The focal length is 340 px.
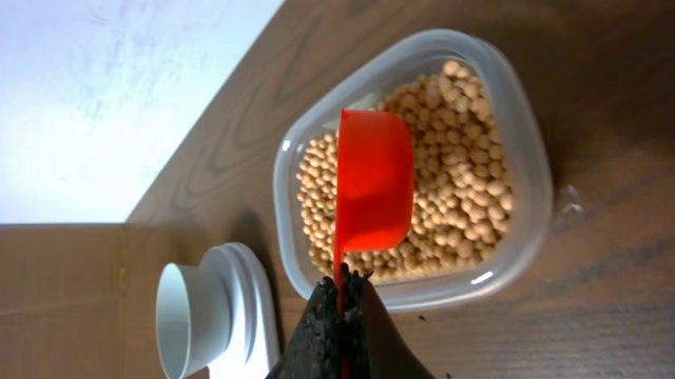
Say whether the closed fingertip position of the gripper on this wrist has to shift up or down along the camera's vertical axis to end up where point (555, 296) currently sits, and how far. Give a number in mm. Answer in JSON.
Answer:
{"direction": "down", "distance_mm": 19}

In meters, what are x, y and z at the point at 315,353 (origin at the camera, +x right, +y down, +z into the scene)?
(-0.003, 0.031, 0.064)

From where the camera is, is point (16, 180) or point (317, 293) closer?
point (317, 293)

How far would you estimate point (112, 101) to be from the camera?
507 millimetres

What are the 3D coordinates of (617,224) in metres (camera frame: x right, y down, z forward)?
(0.127, 0.017, 0.152)

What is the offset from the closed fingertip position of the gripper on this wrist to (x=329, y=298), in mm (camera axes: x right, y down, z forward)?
(-1, -7, -9)

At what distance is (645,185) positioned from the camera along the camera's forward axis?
0.14 meters

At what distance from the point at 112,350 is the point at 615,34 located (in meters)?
1.21

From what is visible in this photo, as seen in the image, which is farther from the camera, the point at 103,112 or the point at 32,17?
the point at 103,112

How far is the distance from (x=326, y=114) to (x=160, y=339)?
35.0 centimetres

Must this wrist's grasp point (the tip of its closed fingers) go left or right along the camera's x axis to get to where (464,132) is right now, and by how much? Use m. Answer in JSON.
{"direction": "right", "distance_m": 0.060}

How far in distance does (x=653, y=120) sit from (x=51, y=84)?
0.61 m

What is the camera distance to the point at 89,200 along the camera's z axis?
2.799ft

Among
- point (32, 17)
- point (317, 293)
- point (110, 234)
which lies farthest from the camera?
point (110, 234)

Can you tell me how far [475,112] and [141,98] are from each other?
51.6cm

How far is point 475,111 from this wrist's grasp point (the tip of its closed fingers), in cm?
10.8

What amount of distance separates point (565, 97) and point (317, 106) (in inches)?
5.18

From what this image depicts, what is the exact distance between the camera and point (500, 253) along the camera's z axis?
0.413 feet

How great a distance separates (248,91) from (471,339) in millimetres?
380

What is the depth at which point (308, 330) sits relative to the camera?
2.88 inches

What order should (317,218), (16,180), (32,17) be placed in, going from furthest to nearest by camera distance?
(16,180), (32,17), (317,218)

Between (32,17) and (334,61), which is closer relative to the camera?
(334,61)

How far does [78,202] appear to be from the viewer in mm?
858

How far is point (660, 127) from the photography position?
0.14 metres

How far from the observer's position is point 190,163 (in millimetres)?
603

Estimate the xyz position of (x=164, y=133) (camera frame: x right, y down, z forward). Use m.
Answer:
(-0.308, -0.099, 0.616)

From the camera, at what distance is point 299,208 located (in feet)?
0.76
